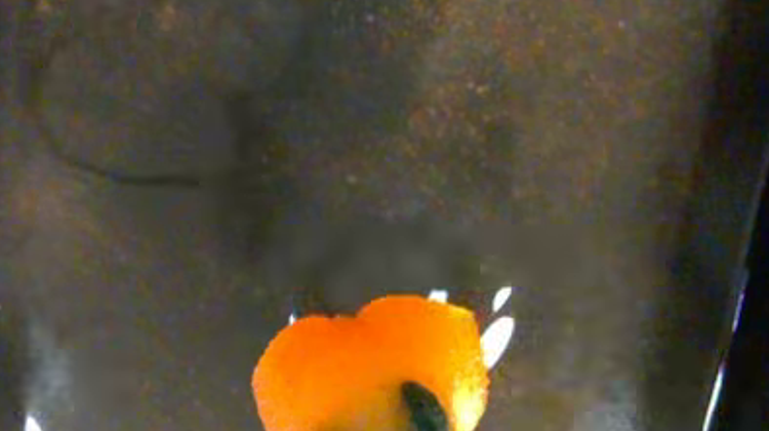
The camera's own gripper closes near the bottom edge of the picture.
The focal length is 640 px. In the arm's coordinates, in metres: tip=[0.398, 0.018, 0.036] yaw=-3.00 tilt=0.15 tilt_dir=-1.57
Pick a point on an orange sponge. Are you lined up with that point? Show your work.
Orange sponge: at (369, 377)
Going straight down, the gripper lands at: (380, 302)
Offset right in the image: about -0.002 m
Offset up in the image: about 0.012 m, after correcting for the viewing angle (in raw pixels, the point is below the landing spot)
Image right, in the arm's axes = (cos(yaw), sin(yaw)) = (cos(-3.00), sin(-3.00)) = (-0.990, -0.141)
Image up, in the arm's axes = (-sin(yaw), cos(yaw)) = (0.141, -0.990)
Move = offset right * image right + offset up * image up = -0.002 * (-0.990, -0.141) + 0.012 * (0.141, -0.990) = (0.004, -0.012) m
New position = tip + move = (0.398, 0.018) + (0.004, -0.012) = (0.402, 0.006) m
Length of the move = sqrt(0.004^2 + (-0.012)^2) = 0.013 m
Lined up (within 0.02 m)? 0.013 < 0.02, so yes
